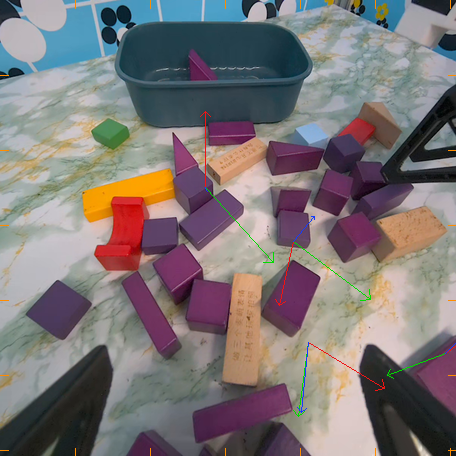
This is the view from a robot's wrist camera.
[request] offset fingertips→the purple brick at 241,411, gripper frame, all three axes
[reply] 0.7 cm to the right, then 8.3 cm down, then 2.5 cm forward
